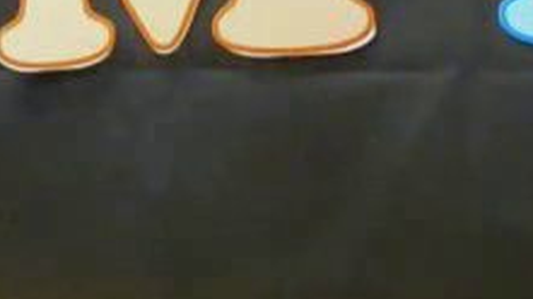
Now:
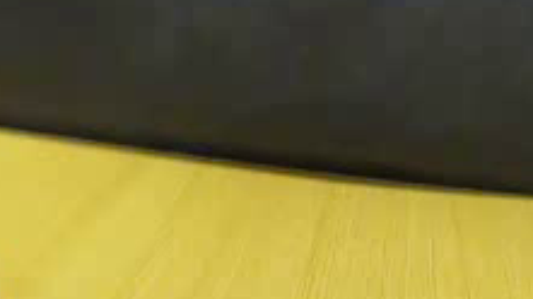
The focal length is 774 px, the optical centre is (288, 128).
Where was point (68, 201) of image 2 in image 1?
out of view
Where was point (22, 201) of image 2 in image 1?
out of view
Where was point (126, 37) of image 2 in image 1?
[81, 239]
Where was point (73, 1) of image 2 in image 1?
[23, 205]
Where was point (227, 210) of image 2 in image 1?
out of view
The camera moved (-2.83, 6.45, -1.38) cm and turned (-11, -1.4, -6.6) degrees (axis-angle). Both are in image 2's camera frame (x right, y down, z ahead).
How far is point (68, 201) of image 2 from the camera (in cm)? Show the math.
In image 1: out of view, so can't triangulate
Estimated depth: about 70.8 cm
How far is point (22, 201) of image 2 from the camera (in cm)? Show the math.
In image 1: out of view, so can't triangulate
Estimated depth: about 69.5 cm
